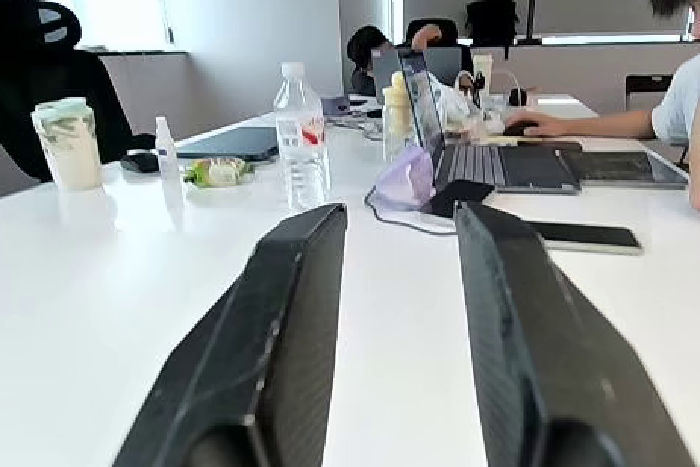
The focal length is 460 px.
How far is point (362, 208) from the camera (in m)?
0.73
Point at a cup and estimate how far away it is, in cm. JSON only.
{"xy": [64, 122], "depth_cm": 78.2}
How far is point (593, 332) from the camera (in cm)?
6.1
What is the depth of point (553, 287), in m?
0.07
